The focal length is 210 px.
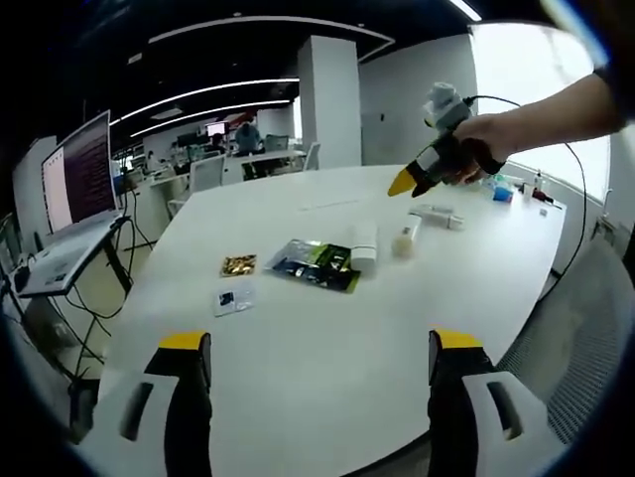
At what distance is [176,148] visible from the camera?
14.003 feet

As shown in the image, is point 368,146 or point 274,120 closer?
point 368,146

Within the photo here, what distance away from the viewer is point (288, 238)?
0.45 meters

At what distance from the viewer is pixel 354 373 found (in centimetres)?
18.4

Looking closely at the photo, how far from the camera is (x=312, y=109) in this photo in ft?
8.66

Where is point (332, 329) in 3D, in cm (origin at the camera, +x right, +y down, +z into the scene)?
(1.3, 11.0, 24.0)

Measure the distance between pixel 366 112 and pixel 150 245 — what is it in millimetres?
4110

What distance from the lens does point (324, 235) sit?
1.509 feet

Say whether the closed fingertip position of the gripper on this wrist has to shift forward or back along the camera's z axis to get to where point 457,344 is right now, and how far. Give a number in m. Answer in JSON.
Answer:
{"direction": "back", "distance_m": 0.046}

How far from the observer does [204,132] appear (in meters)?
4.30

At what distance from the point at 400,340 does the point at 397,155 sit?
3.40m

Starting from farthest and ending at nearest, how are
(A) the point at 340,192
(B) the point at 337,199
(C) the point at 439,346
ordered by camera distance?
(A) the point at 340,192 → (B) the point at 337,199 → (C) the point at 439,346

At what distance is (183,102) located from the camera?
3795 mm

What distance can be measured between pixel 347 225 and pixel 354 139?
291.1 cm

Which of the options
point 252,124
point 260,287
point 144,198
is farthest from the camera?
point 252,124

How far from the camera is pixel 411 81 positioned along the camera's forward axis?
7.482ft

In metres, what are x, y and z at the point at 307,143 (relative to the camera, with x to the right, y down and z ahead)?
(-0.233, -1.493, 3.062)

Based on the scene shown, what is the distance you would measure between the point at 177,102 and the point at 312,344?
629.3 cm

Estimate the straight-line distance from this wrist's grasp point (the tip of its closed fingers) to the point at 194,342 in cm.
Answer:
7.4

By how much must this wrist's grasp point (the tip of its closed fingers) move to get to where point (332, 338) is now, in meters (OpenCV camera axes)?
(0.015, 0.066, 0.103)

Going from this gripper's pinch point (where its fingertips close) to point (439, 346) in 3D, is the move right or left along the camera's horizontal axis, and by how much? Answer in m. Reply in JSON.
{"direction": "right", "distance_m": 0.059}

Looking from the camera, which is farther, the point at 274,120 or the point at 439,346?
the point at 274,120

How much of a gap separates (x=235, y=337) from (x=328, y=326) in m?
0.12

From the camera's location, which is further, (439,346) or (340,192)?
(340,192)

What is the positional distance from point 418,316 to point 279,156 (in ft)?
8.20

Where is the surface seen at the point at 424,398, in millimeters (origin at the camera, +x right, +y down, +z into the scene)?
(101, 157, 143)

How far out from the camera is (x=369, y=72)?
2924 mm
